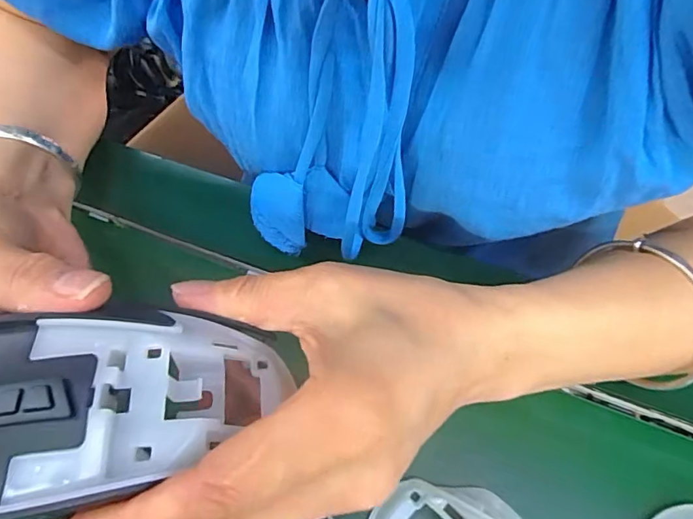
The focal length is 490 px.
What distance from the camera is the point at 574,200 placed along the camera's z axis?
19.5 cm

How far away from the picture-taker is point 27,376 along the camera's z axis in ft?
0.447

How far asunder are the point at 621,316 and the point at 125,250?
26.0 centimetres

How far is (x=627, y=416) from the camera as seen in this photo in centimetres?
24.4

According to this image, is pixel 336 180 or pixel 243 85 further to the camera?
pixel 336 180

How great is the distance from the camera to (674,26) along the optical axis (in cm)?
13.7

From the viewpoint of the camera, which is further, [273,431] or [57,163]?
[57,163]

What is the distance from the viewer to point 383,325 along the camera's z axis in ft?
0.502

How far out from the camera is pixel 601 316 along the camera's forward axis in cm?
18.8

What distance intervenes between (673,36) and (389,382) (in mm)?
125

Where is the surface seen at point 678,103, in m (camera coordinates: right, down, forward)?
(0.103, -0.049, 0.155)

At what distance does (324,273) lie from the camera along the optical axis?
0.165 metres

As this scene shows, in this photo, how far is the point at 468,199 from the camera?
0.208 m

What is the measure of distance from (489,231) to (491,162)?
4.5 centimetres

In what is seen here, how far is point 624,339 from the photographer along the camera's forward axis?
0.196 metres

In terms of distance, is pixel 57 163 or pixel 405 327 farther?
pixel 57 163

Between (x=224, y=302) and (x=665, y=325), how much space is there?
0.170 m

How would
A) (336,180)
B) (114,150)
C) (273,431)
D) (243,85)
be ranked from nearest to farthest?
(273,431) → (243,85) → (336,180) → (114,150)

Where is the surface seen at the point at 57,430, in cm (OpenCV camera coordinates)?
(-7.6, 4.5, 12.7)

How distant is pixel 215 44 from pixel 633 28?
0.497 ft

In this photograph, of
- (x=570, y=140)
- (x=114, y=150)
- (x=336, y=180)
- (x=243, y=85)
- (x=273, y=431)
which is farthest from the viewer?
(x=114, y=150)

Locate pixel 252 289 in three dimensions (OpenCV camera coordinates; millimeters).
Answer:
(-33, 10, 168)

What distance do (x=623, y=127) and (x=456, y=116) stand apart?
0.055 meters
